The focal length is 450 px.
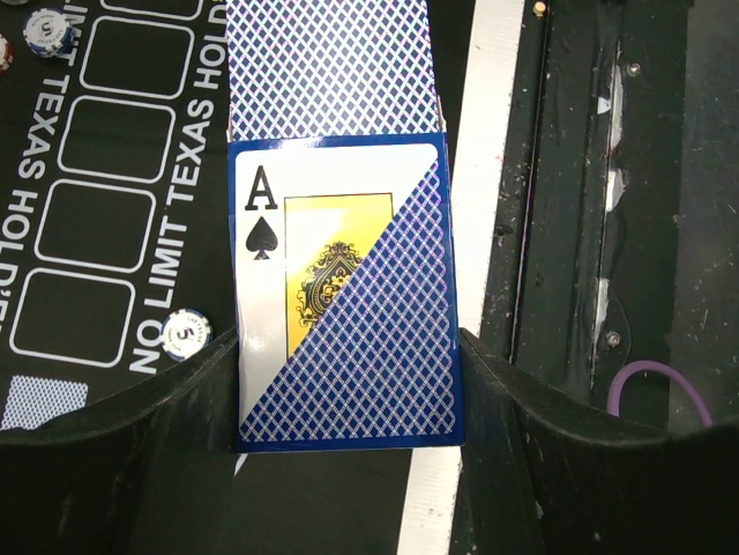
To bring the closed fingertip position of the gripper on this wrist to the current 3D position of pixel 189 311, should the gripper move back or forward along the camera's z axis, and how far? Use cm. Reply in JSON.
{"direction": "forward", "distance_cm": 20.9}

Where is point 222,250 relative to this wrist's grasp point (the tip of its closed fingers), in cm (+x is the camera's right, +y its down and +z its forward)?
(-12.0, -4.6, 23.0)

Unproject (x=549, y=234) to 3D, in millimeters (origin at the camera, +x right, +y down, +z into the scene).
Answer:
(150, -41, 383)

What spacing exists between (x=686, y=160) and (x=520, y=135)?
0.145 m

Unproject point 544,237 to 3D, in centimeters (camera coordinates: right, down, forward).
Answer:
(14.6, -3.9, 38.3)

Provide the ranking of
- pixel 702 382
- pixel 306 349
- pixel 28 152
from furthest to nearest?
1. pixel 28 152
2. pixel 702 382
3. pixel 306 349

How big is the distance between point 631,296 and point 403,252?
1.043 ft

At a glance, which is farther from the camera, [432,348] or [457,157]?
[457,157]

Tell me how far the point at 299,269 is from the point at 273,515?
3.28 inches

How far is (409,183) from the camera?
13.2cm

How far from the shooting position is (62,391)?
362mm

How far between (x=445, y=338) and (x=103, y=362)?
1.126 ft

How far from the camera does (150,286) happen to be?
1.228 feet

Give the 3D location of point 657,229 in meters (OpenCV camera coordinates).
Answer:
(0.241, -0.045, 0.379)

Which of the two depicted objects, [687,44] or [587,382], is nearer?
[587,382]

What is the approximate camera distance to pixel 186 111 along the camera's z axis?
397 mm

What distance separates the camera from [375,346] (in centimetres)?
12.4

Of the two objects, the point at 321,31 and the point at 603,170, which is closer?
the point at 321,31

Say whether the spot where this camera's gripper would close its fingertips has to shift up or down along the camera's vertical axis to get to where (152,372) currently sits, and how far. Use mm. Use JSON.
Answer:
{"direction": "down", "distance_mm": 54}

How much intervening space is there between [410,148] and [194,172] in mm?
309

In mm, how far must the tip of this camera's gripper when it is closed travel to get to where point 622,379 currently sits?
237

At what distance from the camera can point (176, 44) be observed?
0.407 m

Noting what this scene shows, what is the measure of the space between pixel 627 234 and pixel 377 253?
13.03 inches

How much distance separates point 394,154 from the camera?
0.133 m

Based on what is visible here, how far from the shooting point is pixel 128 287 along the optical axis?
374mm

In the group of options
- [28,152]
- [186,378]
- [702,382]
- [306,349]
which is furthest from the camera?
[28,152]

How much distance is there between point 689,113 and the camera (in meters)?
0.395
